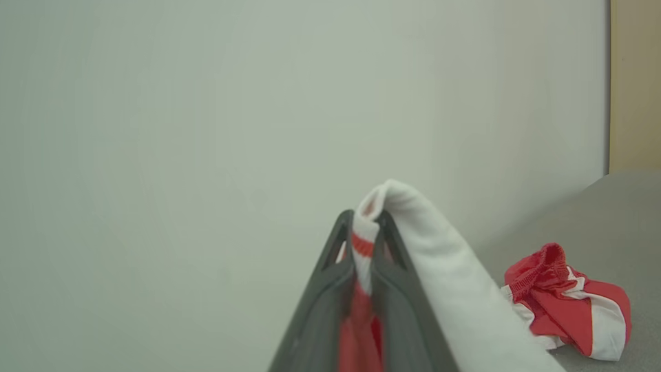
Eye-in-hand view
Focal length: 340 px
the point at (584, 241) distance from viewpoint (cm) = 64
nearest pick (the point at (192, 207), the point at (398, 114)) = point at (192, 207)
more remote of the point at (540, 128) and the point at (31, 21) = point at (540, 128)
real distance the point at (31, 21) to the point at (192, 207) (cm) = 29
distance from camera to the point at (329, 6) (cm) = 60
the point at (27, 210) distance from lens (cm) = 42
